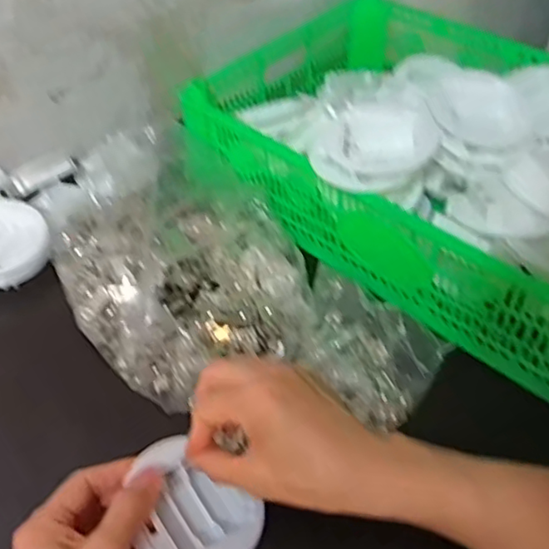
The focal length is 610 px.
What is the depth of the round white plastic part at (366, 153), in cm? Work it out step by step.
Opposite edges: (307, 150), (438, 149)
True span ≈ 10.5 cm
Span in pixels = √((438 − 307)² + (150 − 149)²) = 131 px
Depth = focal length × true span / span in pixels = 610 × 10.5 / 131 = 48.9 cm
